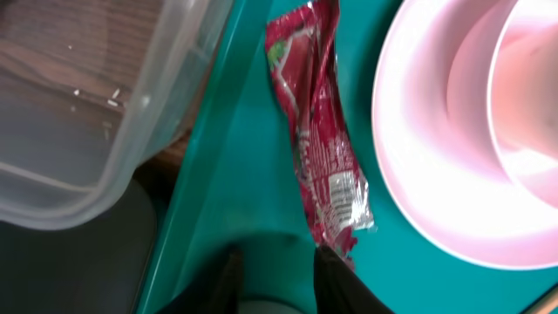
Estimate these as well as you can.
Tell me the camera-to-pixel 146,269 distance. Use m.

0.154 m

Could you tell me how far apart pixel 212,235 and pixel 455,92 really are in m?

0.157 m

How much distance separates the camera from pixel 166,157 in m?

0.165 m

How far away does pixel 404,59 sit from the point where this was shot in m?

0.150 m

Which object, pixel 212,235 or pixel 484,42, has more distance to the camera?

Pixel 212,235

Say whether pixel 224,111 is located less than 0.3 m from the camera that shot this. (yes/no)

Yes

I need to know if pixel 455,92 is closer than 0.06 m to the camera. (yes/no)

No

